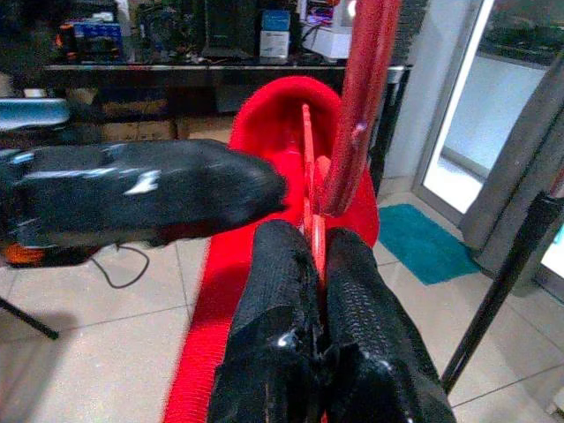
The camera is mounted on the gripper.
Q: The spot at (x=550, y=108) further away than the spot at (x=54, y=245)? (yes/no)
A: Yes.
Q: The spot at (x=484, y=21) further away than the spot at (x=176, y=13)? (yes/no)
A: Yes.
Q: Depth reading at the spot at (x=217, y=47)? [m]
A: Around 1.068 m.
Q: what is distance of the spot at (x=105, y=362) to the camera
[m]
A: It's 0.929 m away.
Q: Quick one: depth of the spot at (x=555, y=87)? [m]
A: Around 0.930 m.
